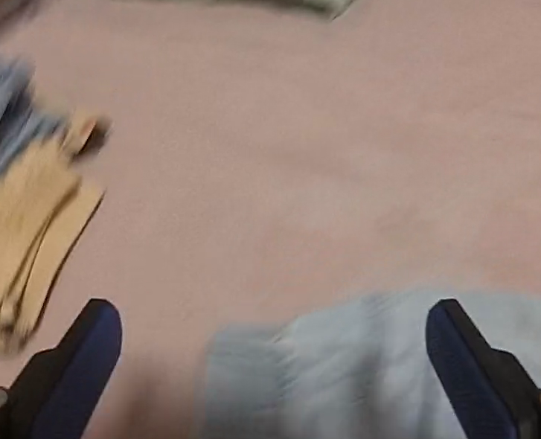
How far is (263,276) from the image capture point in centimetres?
23.3

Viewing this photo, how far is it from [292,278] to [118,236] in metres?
0.099

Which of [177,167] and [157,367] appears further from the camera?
[177,167]

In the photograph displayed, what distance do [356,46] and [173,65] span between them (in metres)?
0.151

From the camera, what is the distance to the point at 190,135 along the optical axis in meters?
0.291

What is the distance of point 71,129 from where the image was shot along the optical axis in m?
0.275

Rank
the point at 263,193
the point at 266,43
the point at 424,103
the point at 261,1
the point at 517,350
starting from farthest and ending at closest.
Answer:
the point at 261,1
the point at 266,43
the point at 424,103
the point at 263,193
the point at 517,350

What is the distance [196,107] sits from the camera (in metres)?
0.308

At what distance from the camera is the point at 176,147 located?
0.936 feet

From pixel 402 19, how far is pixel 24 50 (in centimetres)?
35.5

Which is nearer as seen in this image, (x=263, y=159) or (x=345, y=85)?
(x=263, y=159)

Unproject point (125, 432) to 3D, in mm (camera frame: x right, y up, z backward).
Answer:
(-65, -97, -184)

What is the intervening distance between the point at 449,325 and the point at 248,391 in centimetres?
10.4

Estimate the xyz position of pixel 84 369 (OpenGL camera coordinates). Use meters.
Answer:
(-0.040, -0.033, -0.090)

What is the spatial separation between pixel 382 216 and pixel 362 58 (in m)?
0.157

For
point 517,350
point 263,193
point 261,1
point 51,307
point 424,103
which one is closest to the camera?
point 517,350

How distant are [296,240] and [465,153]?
13.5 centimetres

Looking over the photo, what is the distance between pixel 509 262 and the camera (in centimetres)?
23.5

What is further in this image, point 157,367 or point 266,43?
point 266,43

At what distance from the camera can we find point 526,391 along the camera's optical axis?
0.074 m

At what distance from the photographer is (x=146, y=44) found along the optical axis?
357 mm

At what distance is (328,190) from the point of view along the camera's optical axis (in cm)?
26.6

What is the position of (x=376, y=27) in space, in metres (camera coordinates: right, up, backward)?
(0.096, 0.173, -0.380)
